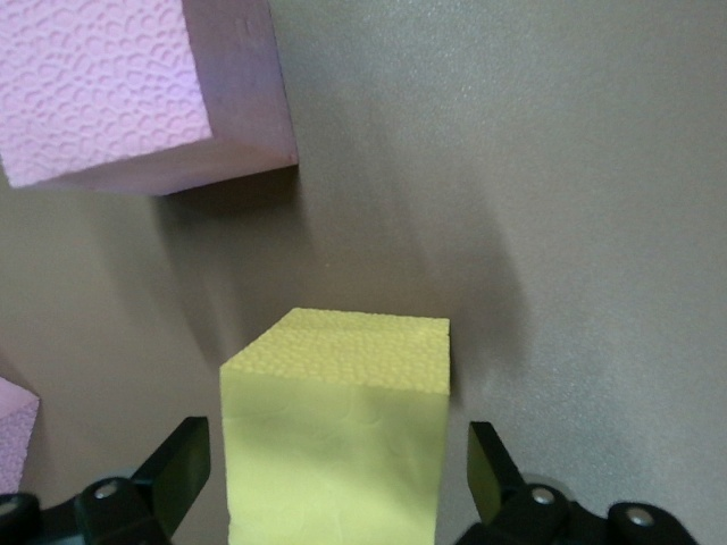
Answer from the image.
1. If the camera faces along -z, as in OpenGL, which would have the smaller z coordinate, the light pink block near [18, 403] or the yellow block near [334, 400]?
the light pink block
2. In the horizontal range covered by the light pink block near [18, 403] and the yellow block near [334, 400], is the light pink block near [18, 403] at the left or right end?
left
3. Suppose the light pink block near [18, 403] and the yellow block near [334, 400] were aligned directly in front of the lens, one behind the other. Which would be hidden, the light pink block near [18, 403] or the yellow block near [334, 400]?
the light pink block
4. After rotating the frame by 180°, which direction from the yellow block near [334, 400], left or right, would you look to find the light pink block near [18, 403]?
right
